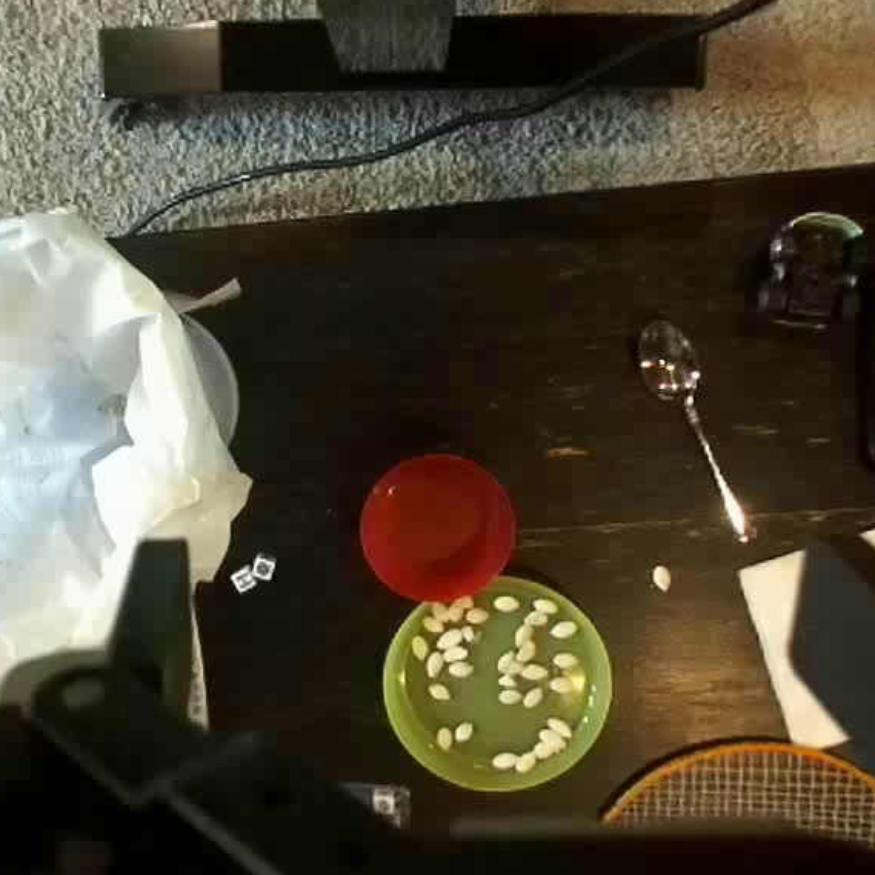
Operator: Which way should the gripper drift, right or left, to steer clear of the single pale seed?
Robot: Left
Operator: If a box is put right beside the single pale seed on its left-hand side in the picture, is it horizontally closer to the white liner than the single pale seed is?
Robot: Yes
